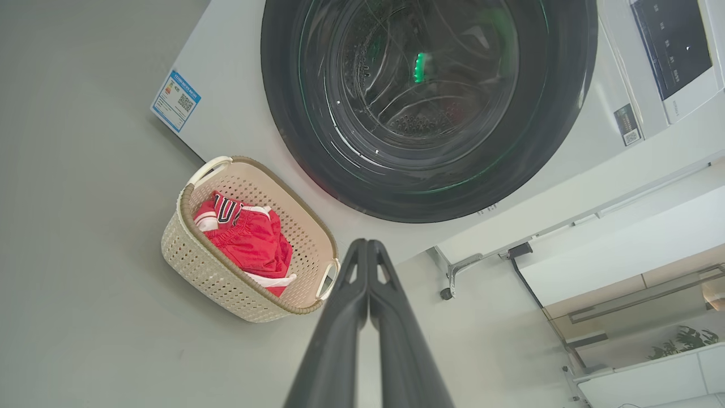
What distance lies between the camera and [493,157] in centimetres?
43.9

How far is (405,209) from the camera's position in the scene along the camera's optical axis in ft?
1.637

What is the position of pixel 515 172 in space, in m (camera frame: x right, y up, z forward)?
(0.230, 0.070, 0.420)

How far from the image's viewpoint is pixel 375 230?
584mm

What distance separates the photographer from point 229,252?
0.434 meters

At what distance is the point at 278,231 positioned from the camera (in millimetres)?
527

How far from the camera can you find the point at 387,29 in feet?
1.448

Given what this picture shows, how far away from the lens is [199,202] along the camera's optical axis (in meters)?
0.443

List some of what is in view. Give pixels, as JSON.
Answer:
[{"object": "door", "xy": [283, 114]}, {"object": "basket", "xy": [226, 283]}]

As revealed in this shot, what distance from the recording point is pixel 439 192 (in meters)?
0.480
